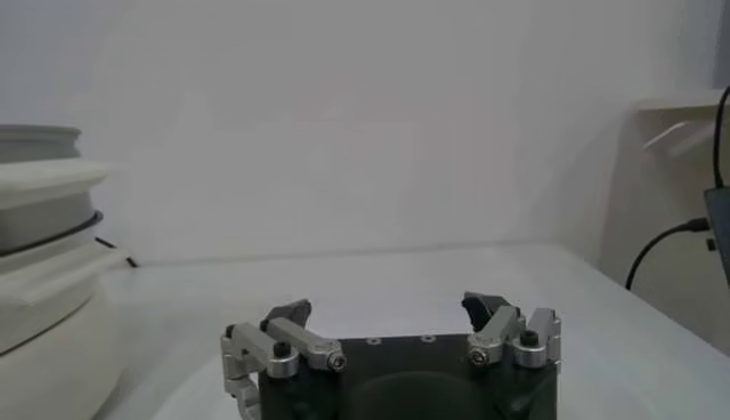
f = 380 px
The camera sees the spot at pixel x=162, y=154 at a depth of 24.1 in.
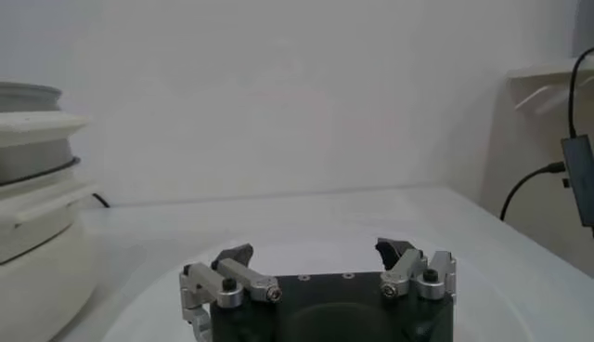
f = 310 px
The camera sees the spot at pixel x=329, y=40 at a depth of 22.0 in.
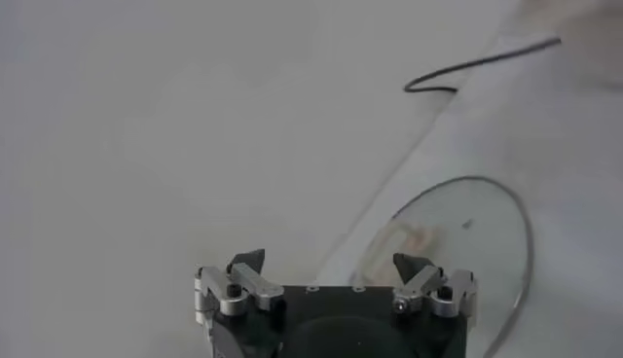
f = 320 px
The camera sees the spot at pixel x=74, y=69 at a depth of 21.3 in.
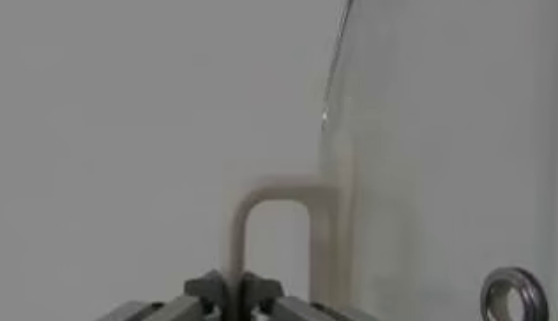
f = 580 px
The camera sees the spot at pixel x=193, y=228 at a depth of 18.7 in.
